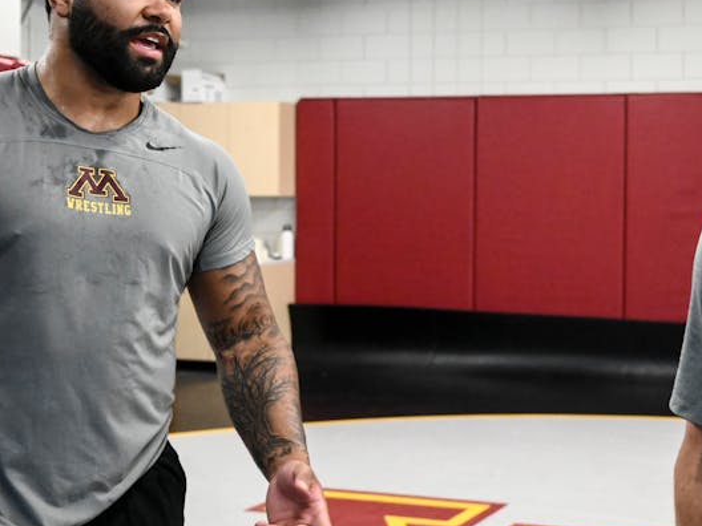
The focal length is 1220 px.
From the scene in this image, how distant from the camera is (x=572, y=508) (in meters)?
5.23

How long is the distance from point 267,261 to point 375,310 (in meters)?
0.99

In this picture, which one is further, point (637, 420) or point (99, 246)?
point (637, 420)

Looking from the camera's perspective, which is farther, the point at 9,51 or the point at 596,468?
the point at 9,51

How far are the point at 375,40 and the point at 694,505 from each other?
9463 mm

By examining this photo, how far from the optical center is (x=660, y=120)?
909 cm

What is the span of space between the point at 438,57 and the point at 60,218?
8.69 m

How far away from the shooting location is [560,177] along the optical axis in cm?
949

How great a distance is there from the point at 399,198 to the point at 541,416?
3.13 m

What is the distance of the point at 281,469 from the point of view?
2102mm

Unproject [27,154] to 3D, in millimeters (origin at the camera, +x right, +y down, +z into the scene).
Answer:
(-493, -170, 1998)

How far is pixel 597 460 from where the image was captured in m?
6.21

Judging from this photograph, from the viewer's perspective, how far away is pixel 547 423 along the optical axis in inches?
287

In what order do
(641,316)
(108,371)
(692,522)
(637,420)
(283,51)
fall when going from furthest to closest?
(283,51) → (641,316) → (637,420) → (108,371) → (692,522)

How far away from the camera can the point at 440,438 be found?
22.5 ft

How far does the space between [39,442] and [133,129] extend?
1.77 ft

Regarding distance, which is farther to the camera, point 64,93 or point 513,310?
point 513,310

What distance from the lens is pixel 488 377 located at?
939cm

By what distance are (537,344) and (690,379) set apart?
27.3 ft

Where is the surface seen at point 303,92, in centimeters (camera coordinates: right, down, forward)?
(-40, -153, 1107)

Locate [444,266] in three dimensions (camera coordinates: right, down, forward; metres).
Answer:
(0.78, 0.03, 9.99)

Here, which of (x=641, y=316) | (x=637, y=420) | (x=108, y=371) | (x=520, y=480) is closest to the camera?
(x=108, y=371)

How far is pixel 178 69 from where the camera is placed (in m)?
11.5
